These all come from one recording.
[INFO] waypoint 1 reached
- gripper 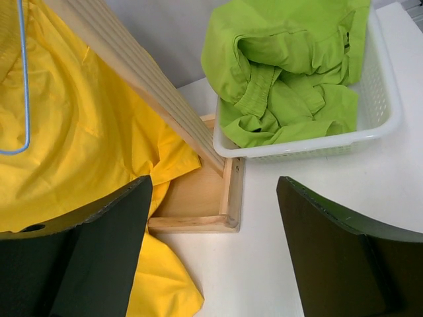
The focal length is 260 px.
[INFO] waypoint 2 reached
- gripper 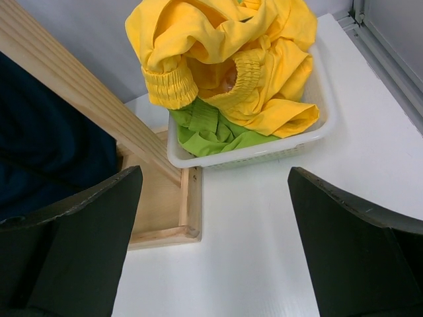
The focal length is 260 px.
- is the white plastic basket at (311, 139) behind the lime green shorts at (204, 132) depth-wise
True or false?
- false
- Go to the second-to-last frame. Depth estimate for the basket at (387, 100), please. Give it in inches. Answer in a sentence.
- The depth of the basket at (387, 100) is 14in.
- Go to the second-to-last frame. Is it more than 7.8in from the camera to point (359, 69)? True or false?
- true
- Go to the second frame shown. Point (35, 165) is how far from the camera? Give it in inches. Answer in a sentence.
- From where the picture was taken, point (35, 165) is about 17in away.
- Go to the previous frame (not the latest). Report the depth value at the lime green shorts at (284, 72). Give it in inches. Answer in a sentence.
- The range from the camera to the lime green shorts at (284, 72) is 20in.
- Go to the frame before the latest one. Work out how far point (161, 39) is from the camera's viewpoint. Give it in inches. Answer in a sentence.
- From the lens, point (161, 39) is about 24in away.
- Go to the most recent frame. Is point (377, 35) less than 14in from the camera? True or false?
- false
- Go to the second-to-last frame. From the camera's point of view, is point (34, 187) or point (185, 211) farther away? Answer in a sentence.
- Between point (34, 187) and point (185, 211), the one that lies farther from the camera is point (185, 211).
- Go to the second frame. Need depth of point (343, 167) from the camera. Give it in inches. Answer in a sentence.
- The distance between the lens and point (343, 167) is 16in.
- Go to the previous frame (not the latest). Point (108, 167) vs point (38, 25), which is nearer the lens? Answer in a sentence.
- Measured from the camera, the closer of point (108, 167) and point (38, 25) is point (38, 25).
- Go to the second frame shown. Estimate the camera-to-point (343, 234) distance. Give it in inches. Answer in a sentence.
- The depth of point (343, 234) is 3in.
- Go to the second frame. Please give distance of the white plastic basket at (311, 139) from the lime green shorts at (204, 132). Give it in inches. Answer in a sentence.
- The actual distance between the white plastic basket at (311, 139) and the lime green shorts at (204, 132) is close to 7in.
